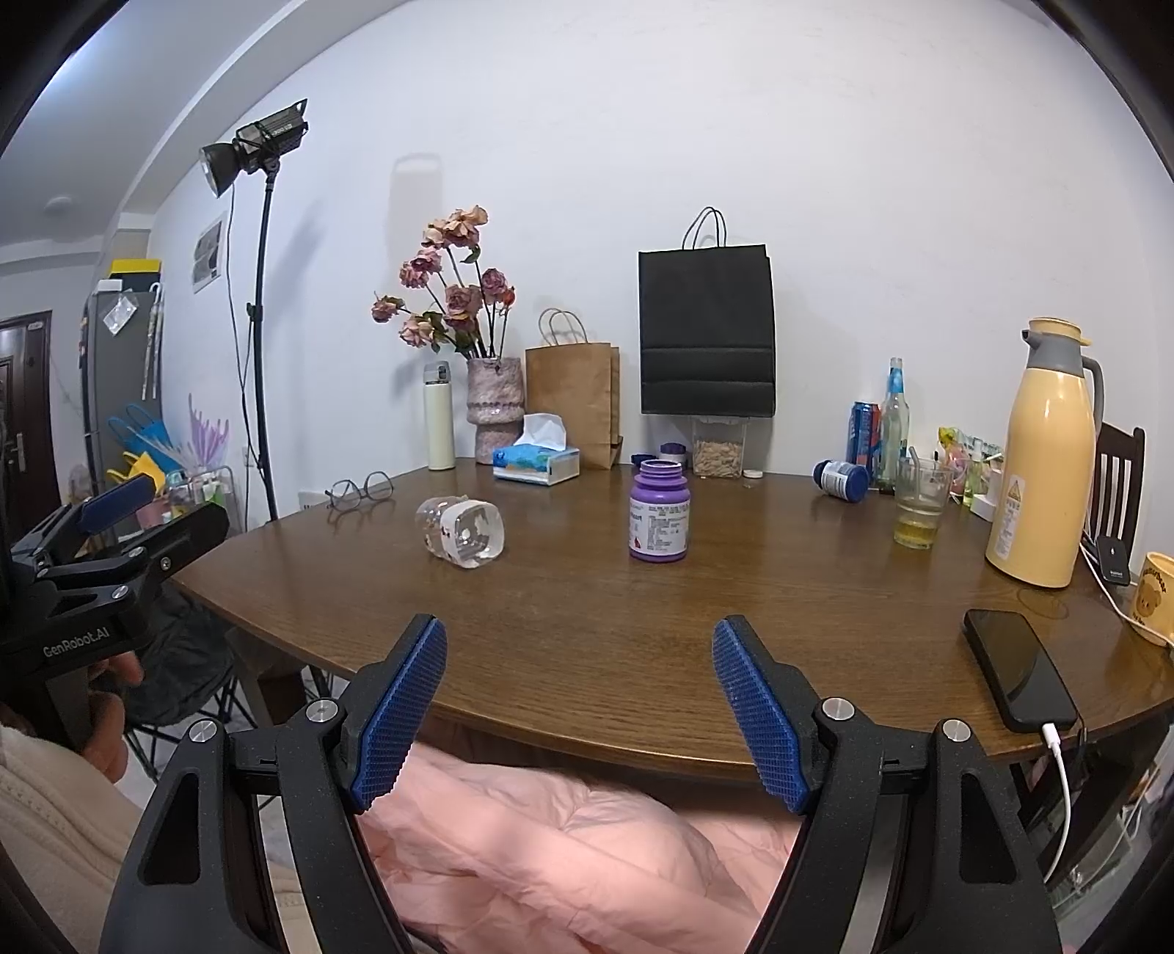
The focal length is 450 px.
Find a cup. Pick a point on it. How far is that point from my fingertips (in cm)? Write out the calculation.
Where the fingertips would meet: at (585, 621), depth ≈ 12.9 cm
Cup: at (461, 530), depth ≈ 43.3 cm
Ahead = object depth − fingertip depth = 43.3 − 12.9 = 30.4 cm
Right of the fingertips ≈ -11.9 cm
Down from the fingertips ≈ -0.3 cm
Total distance = √(ahead² + right² + down²) = √(30.4² + (-11.9)² + (-0.3)²) = 32.6 cm
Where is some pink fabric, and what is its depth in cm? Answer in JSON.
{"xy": [558, 842], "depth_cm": 18.2}
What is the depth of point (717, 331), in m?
0.753
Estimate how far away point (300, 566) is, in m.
0.444
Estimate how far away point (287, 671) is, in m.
0.495
